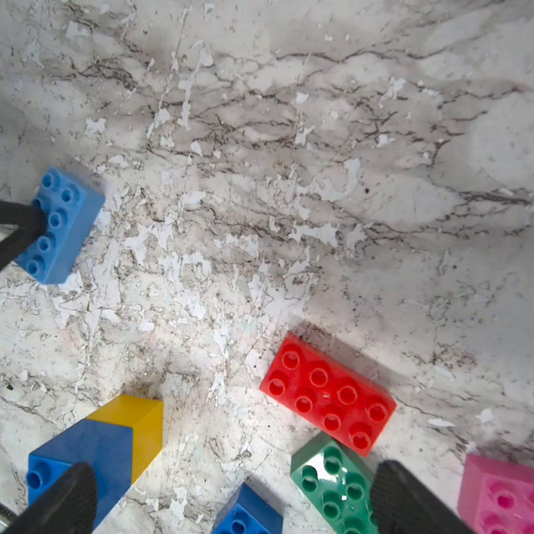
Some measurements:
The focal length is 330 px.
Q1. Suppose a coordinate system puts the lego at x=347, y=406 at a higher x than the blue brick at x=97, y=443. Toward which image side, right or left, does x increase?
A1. right

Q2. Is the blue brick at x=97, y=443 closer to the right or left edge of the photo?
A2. left

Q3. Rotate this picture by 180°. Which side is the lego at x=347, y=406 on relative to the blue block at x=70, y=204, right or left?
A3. left

